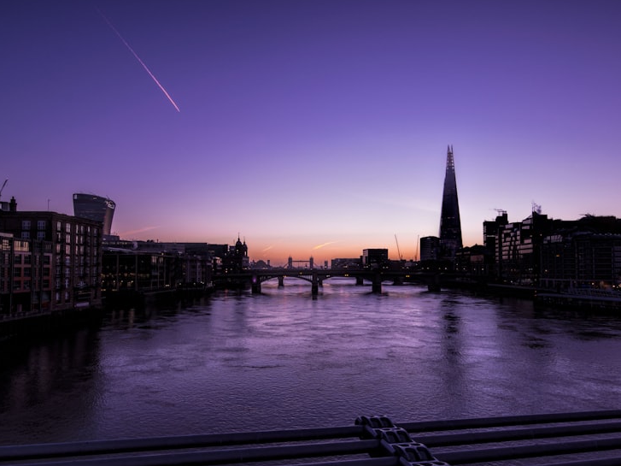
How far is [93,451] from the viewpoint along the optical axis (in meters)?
7.36

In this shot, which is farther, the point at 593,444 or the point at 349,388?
the point at 349,388

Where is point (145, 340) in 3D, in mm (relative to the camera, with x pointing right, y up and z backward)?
(-19971, -13200, -60884)

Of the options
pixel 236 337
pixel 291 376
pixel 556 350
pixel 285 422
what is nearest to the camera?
pixel 285 422

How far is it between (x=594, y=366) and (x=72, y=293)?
74977 millimetres

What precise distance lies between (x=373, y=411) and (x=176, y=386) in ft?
53.2

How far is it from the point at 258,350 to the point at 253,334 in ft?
43.4

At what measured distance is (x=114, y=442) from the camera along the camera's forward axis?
7.97 metres

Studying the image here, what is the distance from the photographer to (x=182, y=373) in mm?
42329

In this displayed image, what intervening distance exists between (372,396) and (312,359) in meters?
15.0

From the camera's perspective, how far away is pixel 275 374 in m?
41.4

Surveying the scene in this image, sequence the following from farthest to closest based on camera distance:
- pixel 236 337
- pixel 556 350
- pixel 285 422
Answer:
pixel 236 337 > pixel 556 350 > pixel 285 422

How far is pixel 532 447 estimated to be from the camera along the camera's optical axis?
727 centimetres

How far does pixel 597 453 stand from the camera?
21.3 m

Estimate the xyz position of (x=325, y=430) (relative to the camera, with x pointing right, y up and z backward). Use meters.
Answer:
(0.27, -3.30, -8.12)

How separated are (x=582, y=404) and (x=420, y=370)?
46.3 ft

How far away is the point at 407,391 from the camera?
35582mm

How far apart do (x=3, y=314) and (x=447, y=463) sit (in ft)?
233

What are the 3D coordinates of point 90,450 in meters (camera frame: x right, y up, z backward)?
(-3.22, -3.21, -7.39)

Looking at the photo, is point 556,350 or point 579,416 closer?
point 579,416

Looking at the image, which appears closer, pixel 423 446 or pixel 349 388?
pixel 423 446

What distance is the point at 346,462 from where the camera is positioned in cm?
688

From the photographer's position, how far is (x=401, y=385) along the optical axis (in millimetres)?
37527
